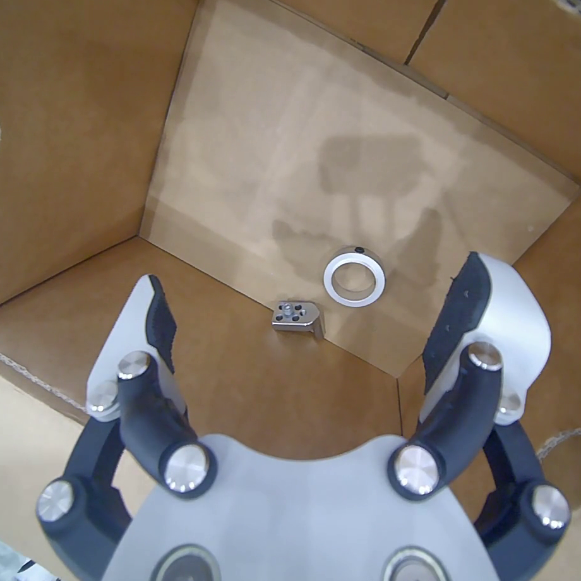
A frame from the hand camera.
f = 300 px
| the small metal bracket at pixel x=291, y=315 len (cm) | 4 |
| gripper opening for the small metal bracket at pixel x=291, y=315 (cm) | 3 |
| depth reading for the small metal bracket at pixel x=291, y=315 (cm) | 27 |
